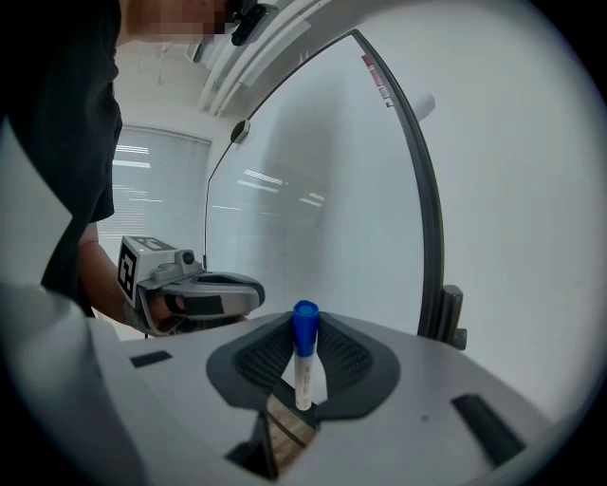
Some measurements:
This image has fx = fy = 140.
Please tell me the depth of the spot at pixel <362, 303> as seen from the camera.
6.7 inches.
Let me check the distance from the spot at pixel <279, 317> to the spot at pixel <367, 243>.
5.1 inches.
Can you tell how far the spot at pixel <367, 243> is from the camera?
6.6 inches.
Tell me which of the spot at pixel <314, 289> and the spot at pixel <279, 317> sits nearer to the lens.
The spot at pixel <279, 317>.
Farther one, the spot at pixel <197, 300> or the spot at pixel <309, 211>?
The spot at pixel <309, 211>.
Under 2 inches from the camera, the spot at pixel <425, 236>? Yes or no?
No.
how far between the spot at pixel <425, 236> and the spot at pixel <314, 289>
6.7 inches.
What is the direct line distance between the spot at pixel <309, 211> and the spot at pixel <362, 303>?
6.3 inches.
